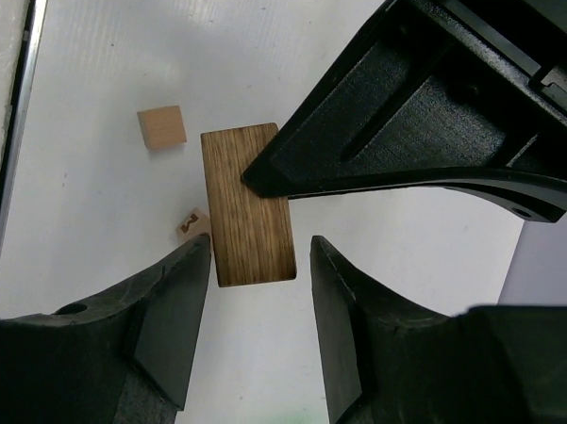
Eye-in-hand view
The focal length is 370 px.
If a background remover erased everything farther away than the nearer of the plain cube near (161, 126) and the dark brown wooden slab near (246, 206), would the plain cube near (161, 126) be erased?
=> yes
Suppose the gripper picks items starting from the bottom of the frame and working up. Which of the marked cube near (191, 222) or the plain cube near (161, 126) does it pick first?
=> the marked cube
Should a hand pushing the plain cube near (161, 126) toward the gripper rest on its right side, camera's view?
=> no
